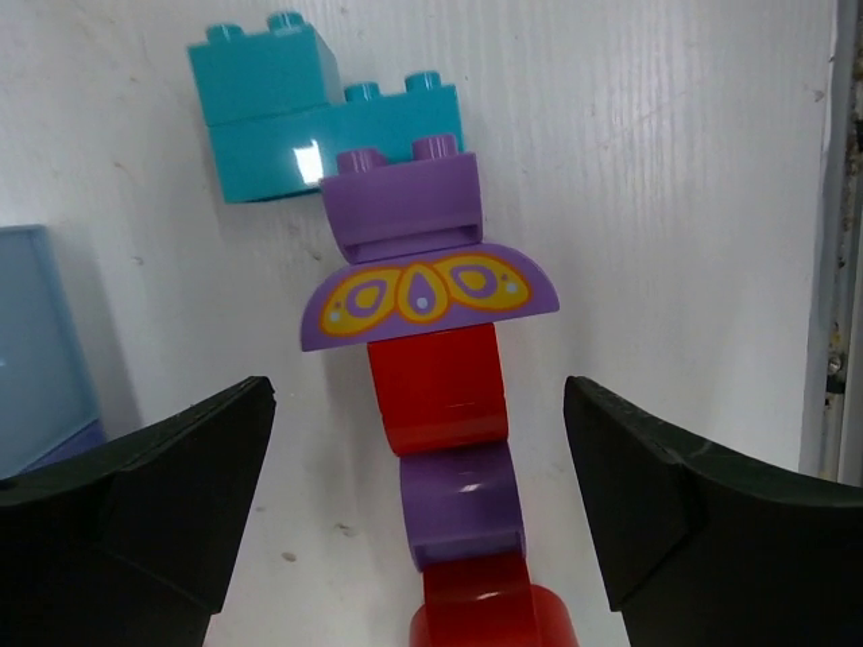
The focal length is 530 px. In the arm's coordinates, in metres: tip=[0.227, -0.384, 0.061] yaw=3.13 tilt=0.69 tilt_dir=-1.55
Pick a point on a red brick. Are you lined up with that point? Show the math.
Red brick: pixel (438, 391)
Going straight down, the gripper lands at: (414, 388)
Offset right in the image ~ 0.007 m
Offset up in the image ~ 0.004 m
Image right, in the arm's axes = (cos(yaw), sin(yaw)) = (cos(3.13), sin(3.13)) = (-1.000, 0.012)
Image up, in the arm's axes = (-sin(yaw), cos(yaw)) = (-0.012, -1.000)
Move = offset right * image right + offset up * image up = 0.007 * (-1.000, 0.012) + 0.004 * (-0.012, -1.000) = (-0.007, -0.004) m
Goal = tip + move = (0.227, -0.384) + (-0.007, -0.004) = (0.220, -0.388) m
Distance to move = sqrt((-0.007)**2 + (-0.004)**2) = 0.008 m
Lined up (within 0.02 m)? 0.008 < 0.02, so yes
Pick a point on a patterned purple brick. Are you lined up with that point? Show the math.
Patterned purple brick: pixel (420, 260)
Going straight down, the gripper lands at: (414, 388)
Offset right in the image ~ 0.004 m
Offset up in the image ~ 0.037 m
Image right, in the arm's axes = (cos(yaw), sin(yaw)) = (cos(3.13), sin(3.13)) = (-1.000, 0.012)
Image up, in the arm's axes = (-sin(yaw), cos(yaw)) = (-0.012, -1.000)
Move = offset right * image right + offset up * image up = 0.004 * (-1.000, 0.012) + 0.037 * (-0.012, -1.000) = (-0.004, -0.037) m
Goal = tip + move = (0.227, -0.384) + (-0.004, -0.037) = (0.223, -0.421) m
Distance to move = sqrt((-0.004)**2 + (-0.037)**2) = 0.037 m
Lined up (within 0.02 m)? 0.037 >= 0.02, so no
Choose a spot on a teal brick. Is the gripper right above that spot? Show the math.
Teal brick: pixel (324, 115)
Going straight down, the gripper lands at: (414, 388)
Offset right in the image ~ -0.021 m
Offset up in the image ~ 0.073 m
Image right, in the arm's axes = (cos(yaw), sin(yaw)) = (cos(3.13), sin(3.13)) = (-1.000, 0.012)
Image up, in the arm's axes = (-sin(yaw), cos(yaw)) = (-0.012, -1.000)
Move = offset right * image right + offset up * image up = -0.021 * (-1.000, 0.012) + 0.073 * (-0.012, -1.000) = (0.020, -0.073) m
Goal = tip + move = (0.227, -0.384) + (0.020, -0.073) = (0.247, -0.457) m
Distance to move = sqrt(0.020**2 + (-0.073)**2) = 0.076 m
Lined up (within 0.02 m)? 0.076 >= 0.02, so no
